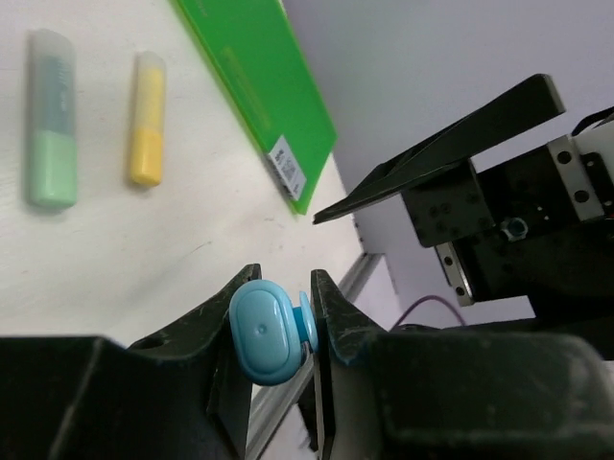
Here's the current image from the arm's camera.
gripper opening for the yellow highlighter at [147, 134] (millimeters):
24
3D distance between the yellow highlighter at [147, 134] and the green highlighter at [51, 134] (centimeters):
6.7
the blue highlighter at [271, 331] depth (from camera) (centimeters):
8.4
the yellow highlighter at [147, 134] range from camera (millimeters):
289
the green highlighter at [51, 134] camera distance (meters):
0.237
